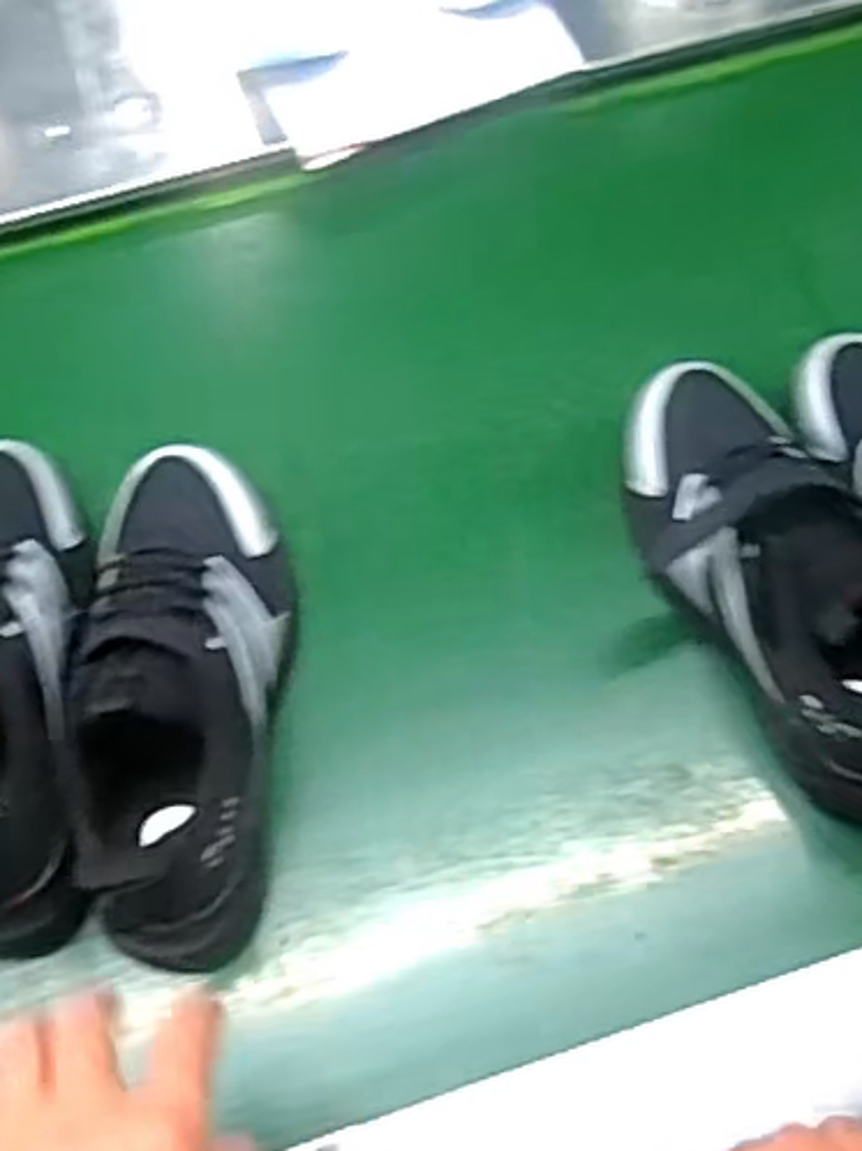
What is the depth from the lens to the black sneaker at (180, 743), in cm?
65.1
